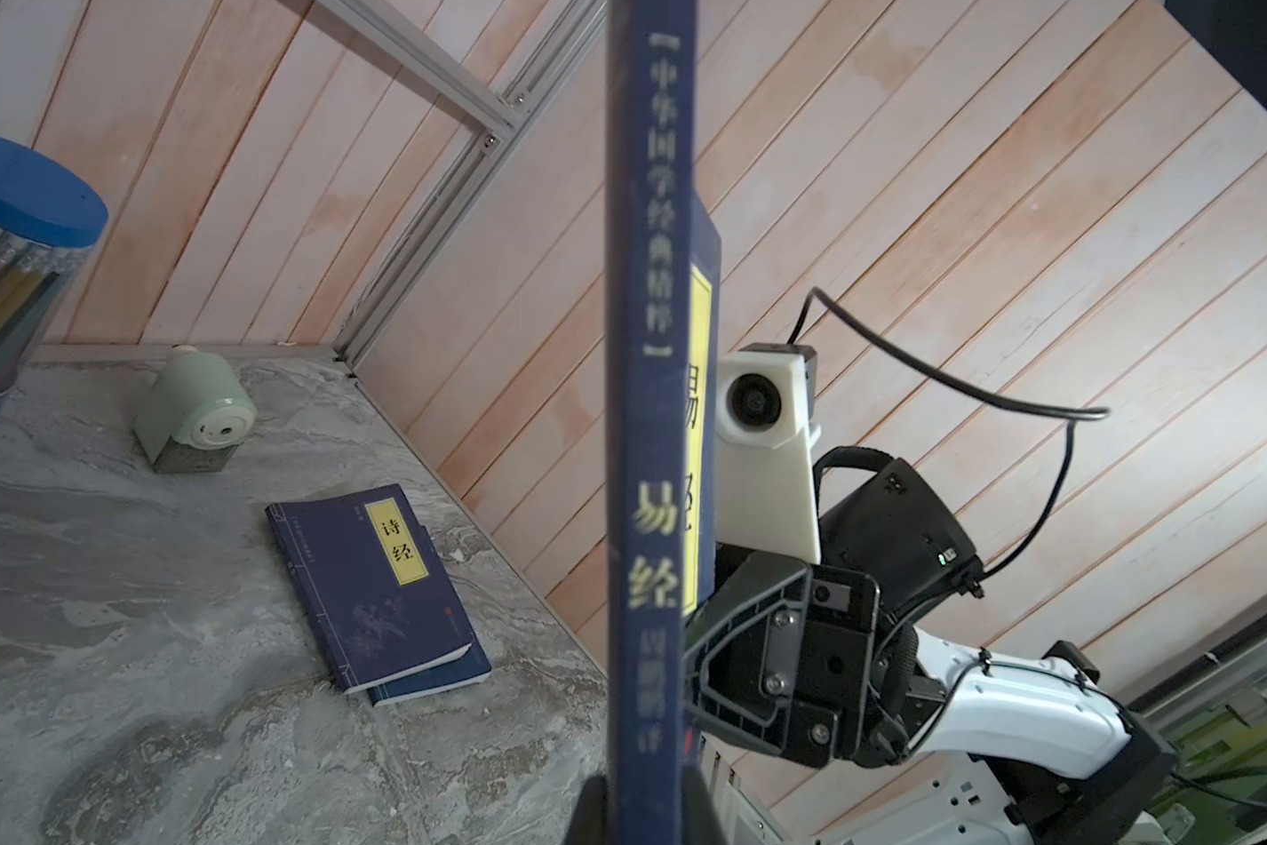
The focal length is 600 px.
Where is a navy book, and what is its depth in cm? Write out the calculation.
Location: (381, 601)
Edges: (338, 497), (411, 676)
Span in pixels = sqrt((411 - 338)^2 + (676 - 497)^2) = 193 px
Real span ≈ 18.1 cm
Distance = focal length * real span / span in pixels = 600 * 18.1 / 193 = 56.3 cm
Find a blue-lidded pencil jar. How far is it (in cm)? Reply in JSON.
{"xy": [8, 219], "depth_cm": 30.9}
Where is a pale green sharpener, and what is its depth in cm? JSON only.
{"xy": [197, 408], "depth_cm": 47.7}
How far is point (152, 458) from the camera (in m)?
0.496
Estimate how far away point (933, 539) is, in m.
0.282
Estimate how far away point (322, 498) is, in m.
0.617
